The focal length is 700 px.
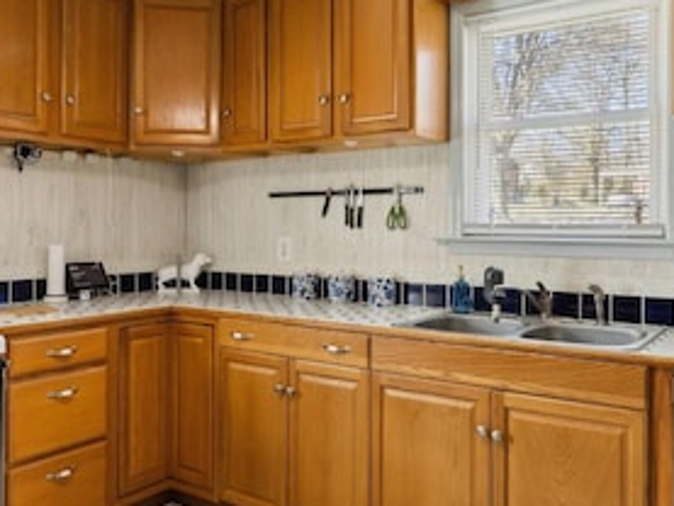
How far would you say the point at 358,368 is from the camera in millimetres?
2580

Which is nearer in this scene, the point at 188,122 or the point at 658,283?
the point at 658,283

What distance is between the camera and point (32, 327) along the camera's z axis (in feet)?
8.50

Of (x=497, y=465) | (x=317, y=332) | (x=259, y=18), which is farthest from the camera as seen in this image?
(x=259, y=18)

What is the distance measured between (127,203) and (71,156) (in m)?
0.37

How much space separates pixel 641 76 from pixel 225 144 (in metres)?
1.86

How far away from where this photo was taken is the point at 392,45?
9.24 feet

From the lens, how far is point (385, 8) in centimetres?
283

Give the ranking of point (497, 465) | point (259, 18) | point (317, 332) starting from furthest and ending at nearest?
point (259, 18)
point (317, 332)
point (497, 465)

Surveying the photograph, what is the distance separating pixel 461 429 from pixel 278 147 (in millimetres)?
1565

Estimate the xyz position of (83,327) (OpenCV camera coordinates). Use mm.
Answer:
(-993, 291, 2785)

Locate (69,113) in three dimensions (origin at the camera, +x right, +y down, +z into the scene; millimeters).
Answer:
(-1164, -613, 3067)

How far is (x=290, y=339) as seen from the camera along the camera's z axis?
9.03 ft

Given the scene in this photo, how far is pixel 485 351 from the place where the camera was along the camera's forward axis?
226cm

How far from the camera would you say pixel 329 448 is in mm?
2670

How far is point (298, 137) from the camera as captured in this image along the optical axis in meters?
3.11

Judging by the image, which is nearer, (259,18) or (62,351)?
(62,351)

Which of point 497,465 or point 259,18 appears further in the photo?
point 259,18

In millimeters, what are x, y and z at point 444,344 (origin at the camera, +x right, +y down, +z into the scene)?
(366, 308, 2354)

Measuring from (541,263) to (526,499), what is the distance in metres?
0.94

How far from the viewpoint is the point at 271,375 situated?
2824 mm

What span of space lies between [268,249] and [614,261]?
67.8 inches

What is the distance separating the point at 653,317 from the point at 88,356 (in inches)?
84.6
